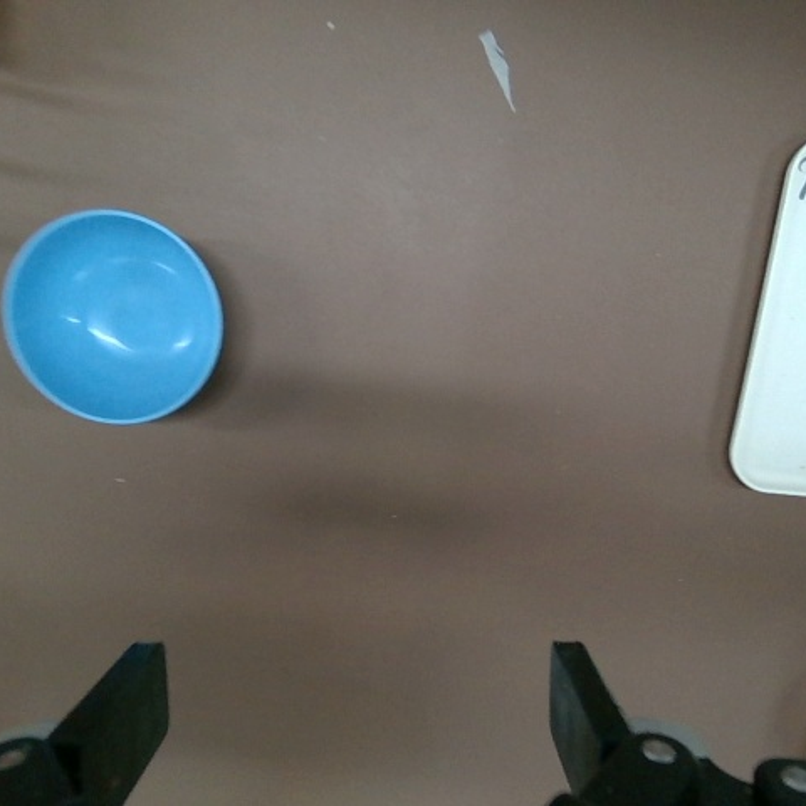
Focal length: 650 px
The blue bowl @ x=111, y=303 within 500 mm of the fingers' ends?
Yes.

